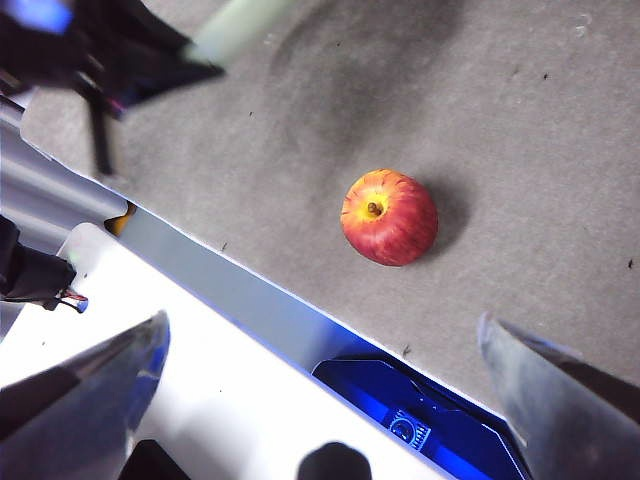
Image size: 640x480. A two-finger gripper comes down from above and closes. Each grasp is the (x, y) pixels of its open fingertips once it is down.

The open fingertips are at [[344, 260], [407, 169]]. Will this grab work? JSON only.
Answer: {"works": true}

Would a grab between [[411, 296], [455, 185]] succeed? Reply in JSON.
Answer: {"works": false, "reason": "slips"}

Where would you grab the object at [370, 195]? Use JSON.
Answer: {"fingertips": [[349, 260], [438, 184]]}

